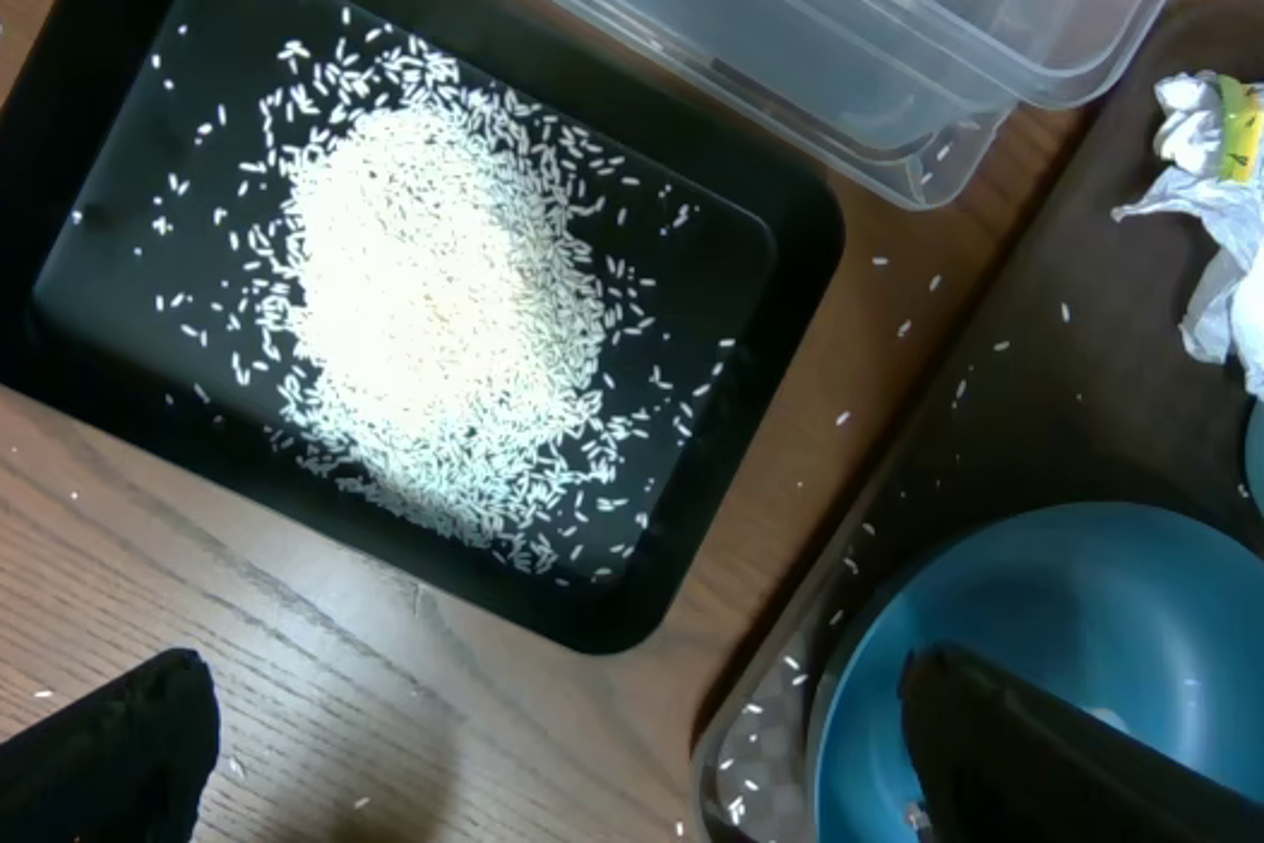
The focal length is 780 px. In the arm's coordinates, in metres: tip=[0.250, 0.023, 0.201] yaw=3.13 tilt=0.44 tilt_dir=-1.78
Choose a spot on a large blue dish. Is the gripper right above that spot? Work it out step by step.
Large blue dish: pixel (1106, 599)
Spot straight below the gripper: (499, 487)
Gap right in the picture ≈ 0.249 m
Gap up in the picture ≈ -0.046 m
Picture right, in the arm's axes = (cos(yaw), sin(yaw)) = (cos(3.13), sin(3.13)) = (-1.000, 0.012)
Picture up, in the arm's axes = (-sin(yaw), cos(yaw)) = (-0.012, -1.000)
Move = gap right × picture right + gap up × picture up = 0.249 × (-1.000, 0.012) + (-0.046) × (-0.012, -1.000) = (-0.248, 0.049) m
Target = tip + move = (0.250, 0.023) + (-0.248, 0.049) = (0.002, 0.072) m
Distance to move = √((-0.248)² + 0.049²) = 0.253 m
Lined up (within 0.02 m)? 0.253 ≥ 0.02, so no
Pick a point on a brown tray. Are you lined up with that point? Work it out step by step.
Brown tray: pixel (1089, 419)
Spot straight below the gripper: (499, 487)
Gap right in the picture ≈ 0.242 m
Gap up in the picture ≈ 0.028 m
Picture right, in the arm's axes = (cos(yaw), sin(yaw)) = (cos(3.13), sin(3.13)) = (-1.000, 0.012)
Picture up, in the arm's axes = (-sin(yaw), cos(yaw)) = (-0.012, -1.000)
Move = gap right × picture right + gap up × picture up = 0.242 × (-1.000, 0.012) + 0.028 × (-0.012, -1.000) = (-0.242, -0.025) m
Target = tip + move = (0.250, 0.023) + (-0.242, -0.025) = (0.008, -0.002) m
Distance to move = √((-0.242)² + (-0.025)²) = 0.243 m
Lined up (within 0.02 m)? 0.243 ≥ 0.02, so no
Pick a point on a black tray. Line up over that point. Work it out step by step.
Black tray: pixel (37, 315)
Spot straight below the gripper: (499, 487)
Gap right in the picture ≈ -0.173 m
Gap up in the picture ≈ 0.064 m
Picture right, in the arm's axes = (cos(yaw), sin(yaw)) = (cos(3.13), sin(3.13)) = (-1.000, 0.012)
Picture up, in the arm's axes = (-sin(yaw), cos(yaw)) = (-0.012, -1.000)
Move = gap right × picture right + gap up × picture up = -0.173 × (-1.000, 0.012) + 0.064 × (-0.012, -1.000) = (0.172, -0.066) m
Target = tip + move = (0.250, 0.023) + (0.172, -0.066) = (0.422, -0.043) m
Distance to move = √(0.172² + (-0.066)²) = 0.184 m
Lined up already (within 0.02 m)? 0.184 ≥ 0.02, so no
